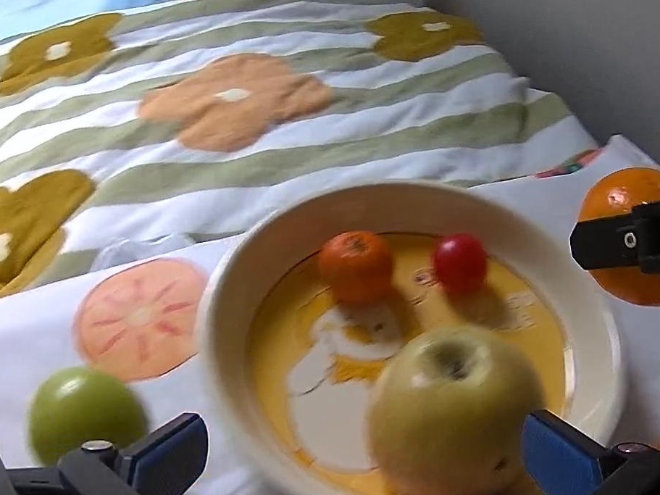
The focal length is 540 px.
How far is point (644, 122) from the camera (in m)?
0.817
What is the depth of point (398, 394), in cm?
19.2
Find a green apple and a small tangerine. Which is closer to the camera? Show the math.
Green apple: at (84, 414), depth ≈ 19.1 cm
Small tangerine: at (356, 265), depth ≈ 26.7 cm
Comparison: 19.1 < 26.7
Closer: green apple
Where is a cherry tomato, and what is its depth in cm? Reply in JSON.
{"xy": [460, 261], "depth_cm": 27.8}
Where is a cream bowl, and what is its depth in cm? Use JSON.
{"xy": [229, 301], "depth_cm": 25.4}
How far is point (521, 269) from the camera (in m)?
0.299
